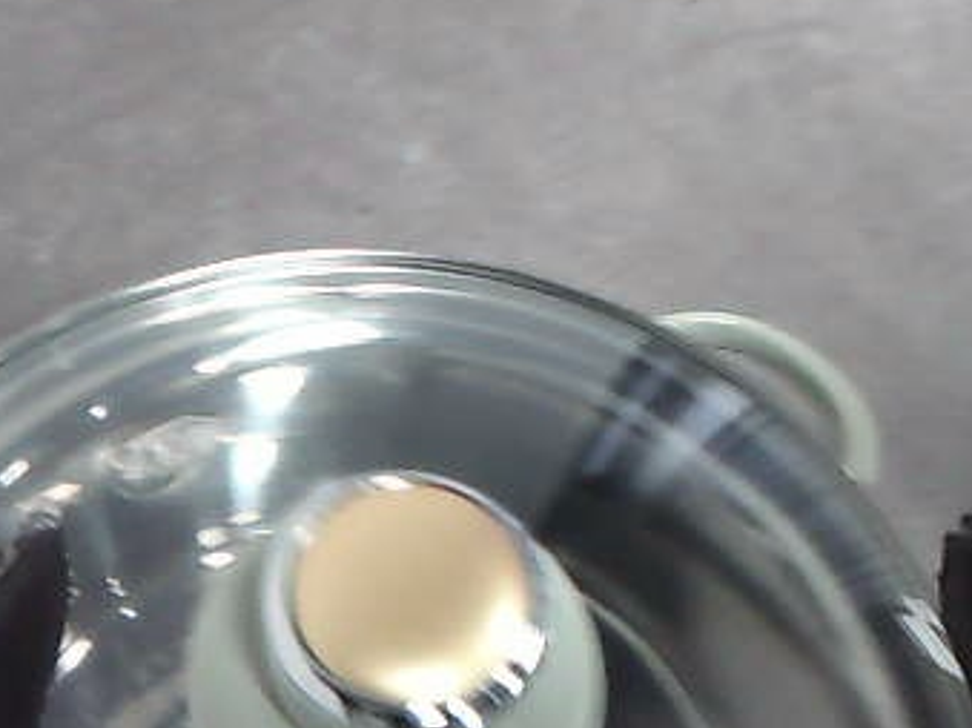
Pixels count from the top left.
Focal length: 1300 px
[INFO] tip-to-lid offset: left: 0.3 cm, down: 5.4 cm, forward: 6.0 cm
